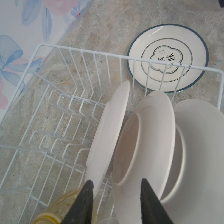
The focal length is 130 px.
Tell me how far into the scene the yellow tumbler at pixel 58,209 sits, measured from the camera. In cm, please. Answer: 17.3 centimeters
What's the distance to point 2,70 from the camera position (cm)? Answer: 35.2 centimeters
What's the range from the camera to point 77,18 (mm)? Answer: 464 millimeters
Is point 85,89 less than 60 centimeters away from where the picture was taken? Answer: Yes
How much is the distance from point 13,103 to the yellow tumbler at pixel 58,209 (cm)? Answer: 34.9 centimeters
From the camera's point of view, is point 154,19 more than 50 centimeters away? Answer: No
